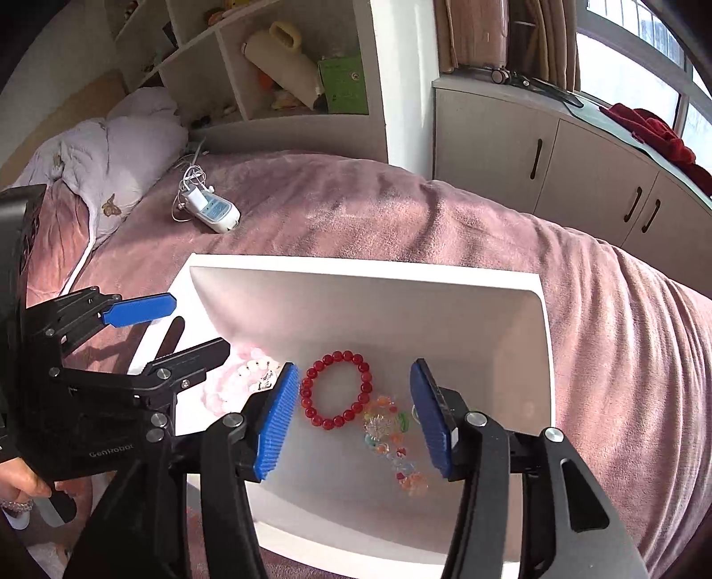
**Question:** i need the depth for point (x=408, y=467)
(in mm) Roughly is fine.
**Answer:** 179

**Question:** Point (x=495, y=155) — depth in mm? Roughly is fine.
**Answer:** 643

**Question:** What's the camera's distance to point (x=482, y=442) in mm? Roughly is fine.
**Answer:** 62

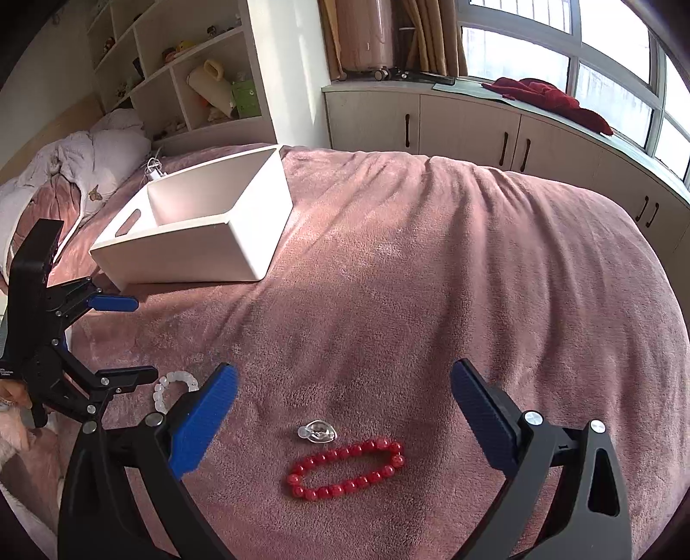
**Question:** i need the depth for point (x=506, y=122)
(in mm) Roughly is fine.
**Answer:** 630

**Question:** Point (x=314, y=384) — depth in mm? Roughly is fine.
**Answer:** 200

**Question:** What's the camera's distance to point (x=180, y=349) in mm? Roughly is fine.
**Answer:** 240

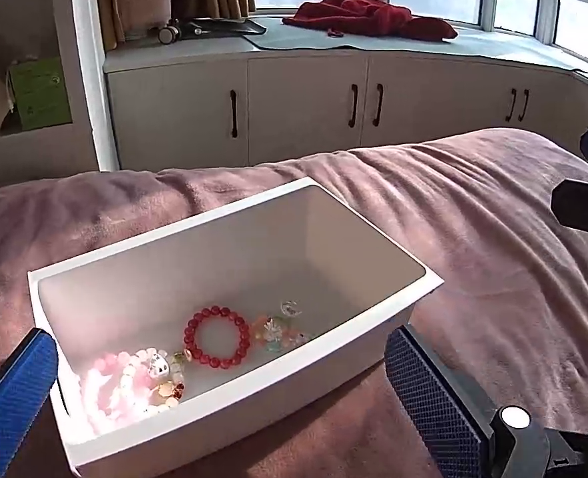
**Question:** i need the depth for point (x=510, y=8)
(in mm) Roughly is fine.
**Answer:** 1817

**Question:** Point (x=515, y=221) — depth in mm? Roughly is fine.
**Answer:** 509

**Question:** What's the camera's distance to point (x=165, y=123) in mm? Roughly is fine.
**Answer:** 979

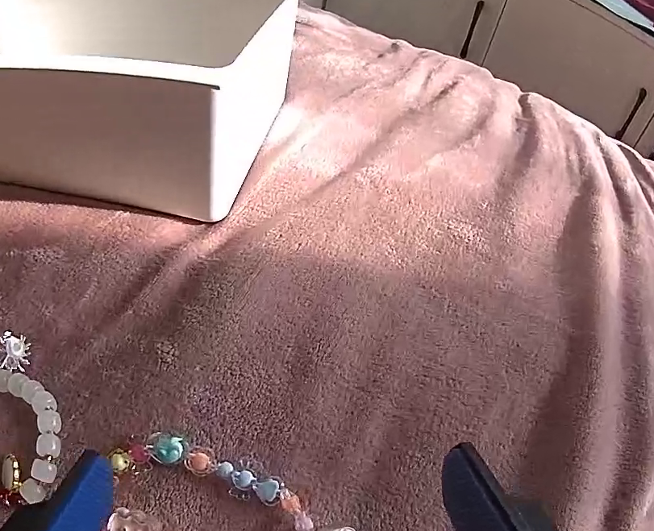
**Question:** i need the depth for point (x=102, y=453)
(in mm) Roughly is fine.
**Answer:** 169

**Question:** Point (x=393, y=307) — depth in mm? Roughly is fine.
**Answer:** 243

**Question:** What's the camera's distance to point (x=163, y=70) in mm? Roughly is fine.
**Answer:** 198

